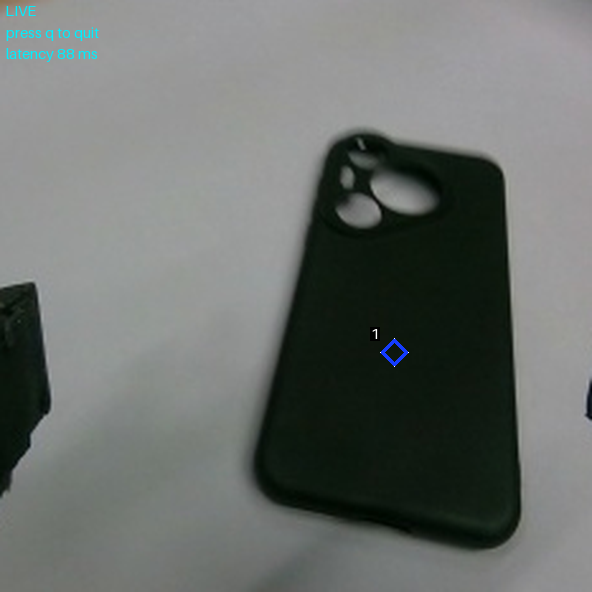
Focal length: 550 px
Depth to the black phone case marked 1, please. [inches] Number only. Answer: 7.2
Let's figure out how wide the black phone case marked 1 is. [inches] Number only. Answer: 3.0
